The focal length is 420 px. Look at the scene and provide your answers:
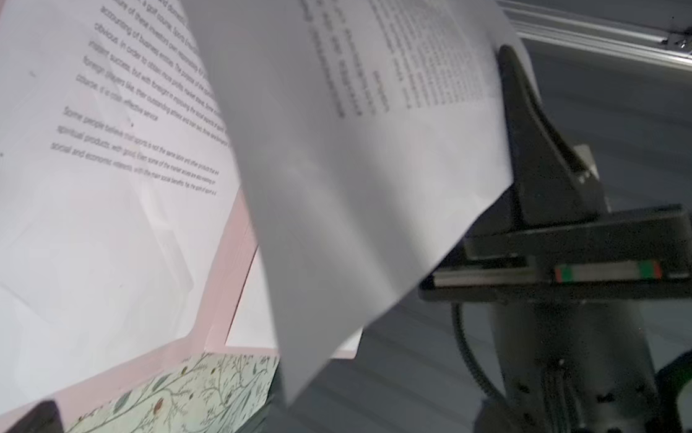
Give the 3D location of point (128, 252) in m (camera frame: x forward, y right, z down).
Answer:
(0.201, -0.113, 0.018)

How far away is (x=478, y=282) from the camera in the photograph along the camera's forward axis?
0.639 ft

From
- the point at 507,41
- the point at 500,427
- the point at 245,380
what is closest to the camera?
the point at 500,427

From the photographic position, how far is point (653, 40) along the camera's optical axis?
744mm

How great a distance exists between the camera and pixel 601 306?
18.4cm

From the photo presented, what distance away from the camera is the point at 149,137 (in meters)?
0.19

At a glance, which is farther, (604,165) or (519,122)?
(604,165)

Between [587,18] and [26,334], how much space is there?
869mm

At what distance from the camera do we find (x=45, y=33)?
0.12m

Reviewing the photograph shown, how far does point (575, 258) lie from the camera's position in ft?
0.57

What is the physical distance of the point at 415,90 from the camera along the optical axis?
0.348 ft

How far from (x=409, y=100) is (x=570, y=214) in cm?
9.9

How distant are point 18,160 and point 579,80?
83.5cm

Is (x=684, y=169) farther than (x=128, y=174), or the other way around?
(x=684, y=169)

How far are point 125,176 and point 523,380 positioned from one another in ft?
0.64

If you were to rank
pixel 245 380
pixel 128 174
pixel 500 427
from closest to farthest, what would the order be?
pixel 500 427 → pixel 128 174 → pixel 245 380

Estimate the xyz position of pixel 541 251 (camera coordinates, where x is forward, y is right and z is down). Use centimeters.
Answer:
(17.8, 7.2, 1.2)

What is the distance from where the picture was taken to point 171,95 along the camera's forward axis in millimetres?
195

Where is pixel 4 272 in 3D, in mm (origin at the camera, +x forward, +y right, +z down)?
(133, -125, 20)

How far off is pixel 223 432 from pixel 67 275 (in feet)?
1.33

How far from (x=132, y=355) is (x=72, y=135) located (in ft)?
0.47

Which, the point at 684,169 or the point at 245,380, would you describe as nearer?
the point at 245,380

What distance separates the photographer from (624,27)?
2.456 feet
